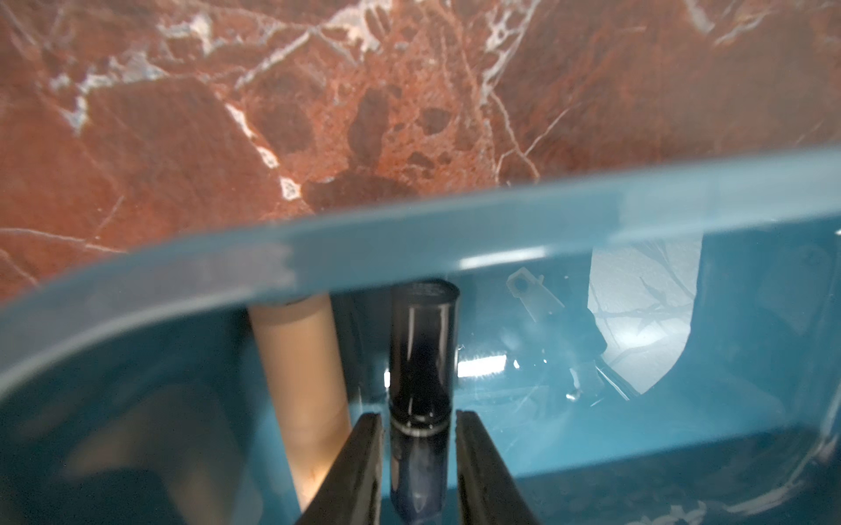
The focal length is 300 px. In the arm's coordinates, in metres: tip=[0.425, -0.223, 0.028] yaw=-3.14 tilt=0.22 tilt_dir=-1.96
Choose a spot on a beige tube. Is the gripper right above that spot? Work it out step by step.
Beige tube: pixel (299, 363)
Where the gripper would land: (419, 427)
Error right in the picture ≈ -0.033 m
Error up in the picture ≈ 0.028 m
Picture right, in the arm's axes = (cos(yaw), sin(yaw)) = (cos(-3.14), sin(-3.14)) = (-1.000, -0.002)
Picture up, in the arm's axes = (-sin(yaw), cos(yaw)) = (0.002, -1.000)
Move = error right × picture right + error up × picture up = -0.033 × (-1.000, -0.002) + 0.028 × (0.002, -1.000) = (0.033, -0.028) m
Target = tip + move = (0.425, -0.223) + (0.033, -0.028) = (0.458, -0.251) m
Distance to move = √(0.033² + (-0.028)²) = 0.043 m
Lined up (within 0.02 m)? 0.043 ≥ 0.02, so no
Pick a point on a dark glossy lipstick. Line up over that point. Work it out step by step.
Dark glossy lipstick: pixel (421, 355)
Where the gripper would land: (419, 427)
Error right in the picture ≈ 0.000 m
Error up in the picture ≈ 0.030 m
Picture right, in the arm's axes = (cos(yaw), sin(yaw)) = (cos(-3.14), sin(-3.14)) = (-1.000, -0.002)
Picture up, in the arm's axes = (-sin(yaw), cos(yaw)) = (0.002, -1.000)
Move = error right × picture right + error up × picture up = 0.000 × (-1.000, -0.002) + 0.030 × (0.002, -1.000) = (0.000, -0.030) m
Target = tip + move = (0.425, -0.223) + (0.000, -0.030) = (0.425, -0.253) m
Distance to move = √(0.000² + (-0.030)²) = 0.030 m
Lined up before the move (within 0.02 m)? 0.030 ≥ 0.02, so no
